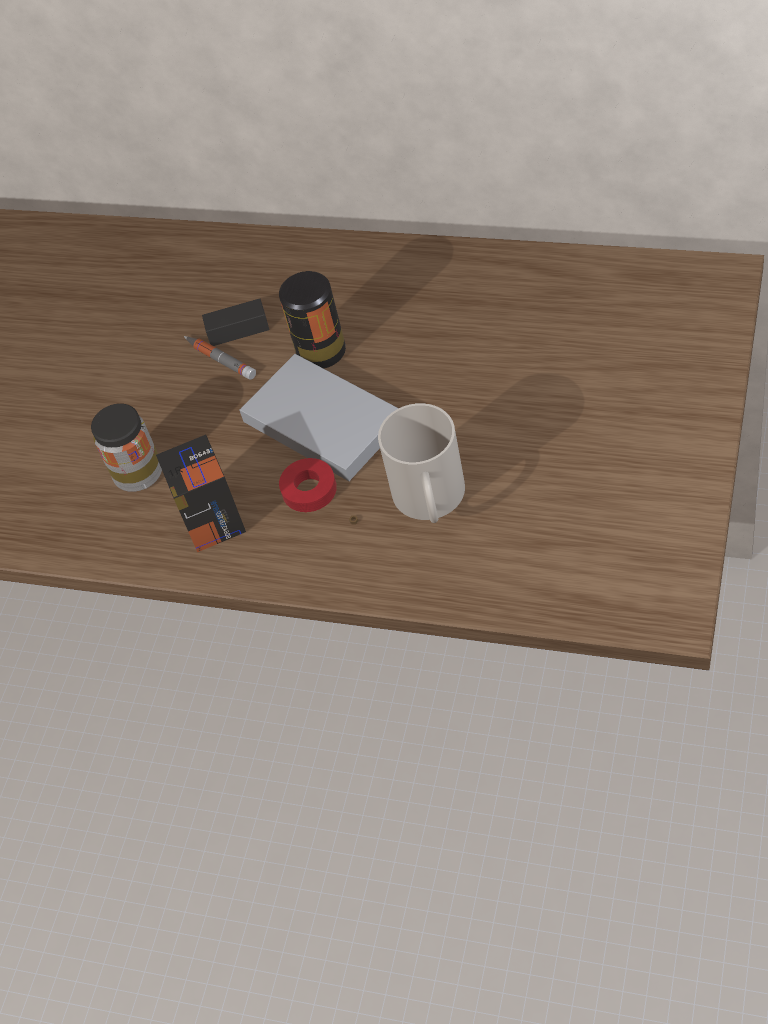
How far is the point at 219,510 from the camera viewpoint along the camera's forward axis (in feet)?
6.054

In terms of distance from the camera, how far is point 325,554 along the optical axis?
185.9cm

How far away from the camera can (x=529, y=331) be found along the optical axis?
201.5 centimetres

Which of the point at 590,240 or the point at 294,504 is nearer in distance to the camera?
the point at 294,504

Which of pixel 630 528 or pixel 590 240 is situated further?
pixel 590 240

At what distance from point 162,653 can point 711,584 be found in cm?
129.5

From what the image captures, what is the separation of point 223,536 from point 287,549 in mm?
81

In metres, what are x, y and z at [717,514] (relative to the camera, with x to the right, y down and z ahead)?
(0.387, 0.003, 1.808)

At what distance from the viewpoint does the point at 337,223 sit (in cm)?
226.0

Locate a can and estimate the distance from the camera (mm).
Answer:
(312, 318), 1948 mm

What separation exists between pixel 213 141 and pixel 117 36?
0.199 m

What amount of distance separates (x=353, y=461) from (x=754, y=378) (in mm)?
740

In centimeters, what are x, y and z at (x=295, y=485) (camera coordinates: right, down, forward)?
(-10.9, -3.3, 191.6)

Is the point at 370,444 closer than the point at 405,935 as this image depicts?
Yes

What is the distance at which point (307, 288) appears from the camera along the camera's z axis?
194.9 cm

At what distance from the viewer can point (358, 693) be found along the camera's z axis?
105.42 inches

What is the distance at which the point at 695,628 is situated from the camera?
5.661 ft

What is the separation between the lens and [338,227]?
226.6 centimetres

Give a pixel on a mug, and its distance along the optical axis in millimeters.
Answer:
(426,479), 1780 millimeters
